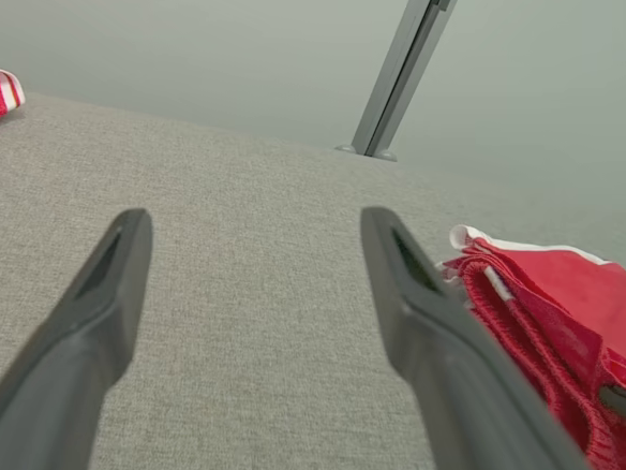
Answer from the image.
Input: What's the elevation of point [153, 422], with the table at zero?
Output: 0.0 centimeters
